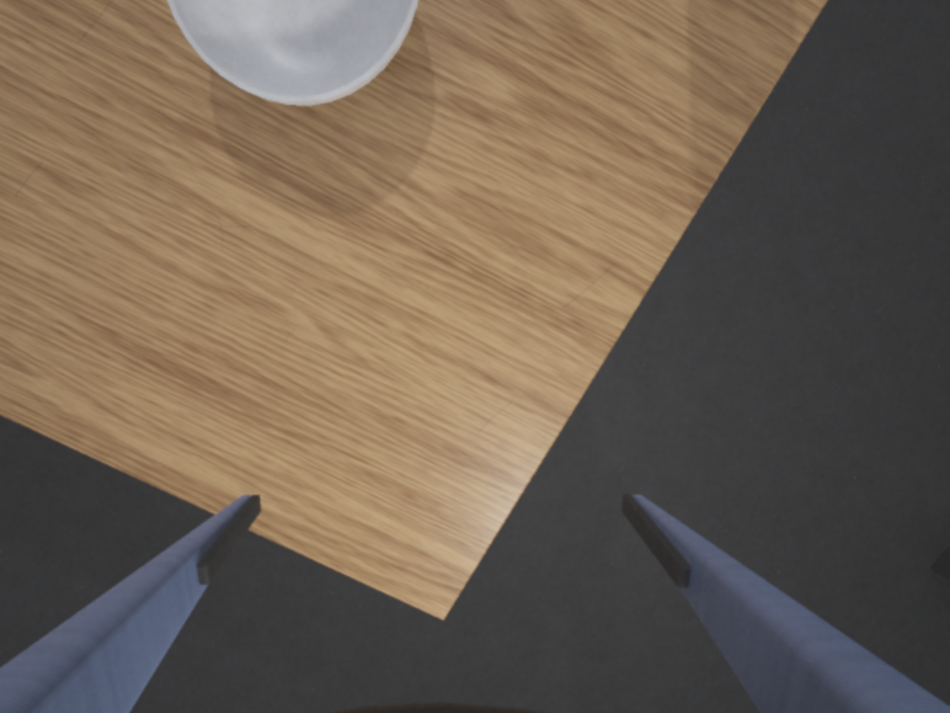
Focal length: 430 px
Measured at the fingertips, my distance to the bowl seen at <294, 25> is 12.9 in.
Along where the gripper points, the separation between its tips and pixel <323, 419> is 8.7 in.
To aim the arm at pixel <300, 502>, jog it 4.6 in to the left and 5.3 in down.
